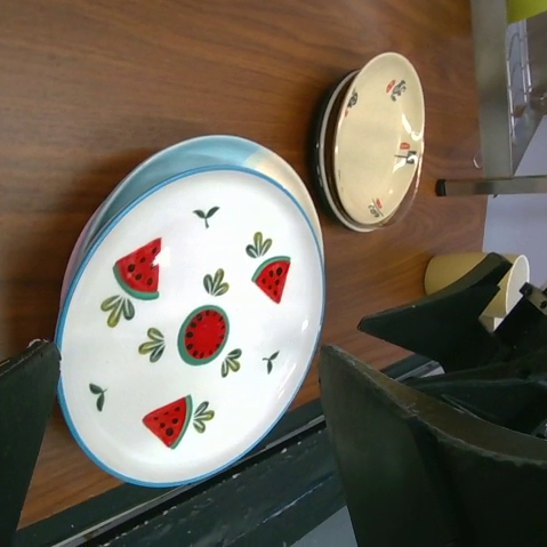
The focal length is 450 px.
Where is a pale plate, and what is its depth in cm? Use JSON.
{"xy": [125, 367], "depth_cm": 25.8}
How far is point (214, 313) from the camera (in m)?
0.292
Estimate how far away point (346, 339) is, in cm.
48.9
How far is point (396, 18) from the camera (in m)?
0.471
